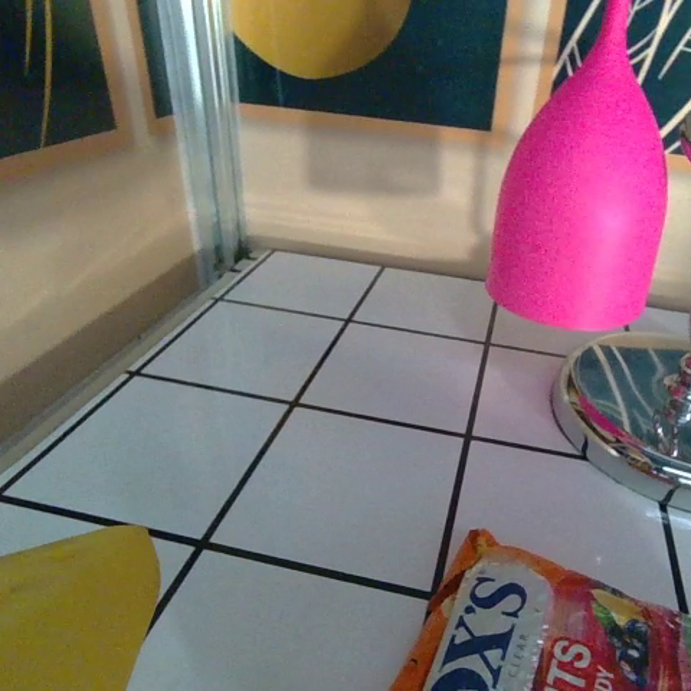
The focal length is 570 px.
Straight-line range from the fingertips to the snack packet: 10.8 centimeters.
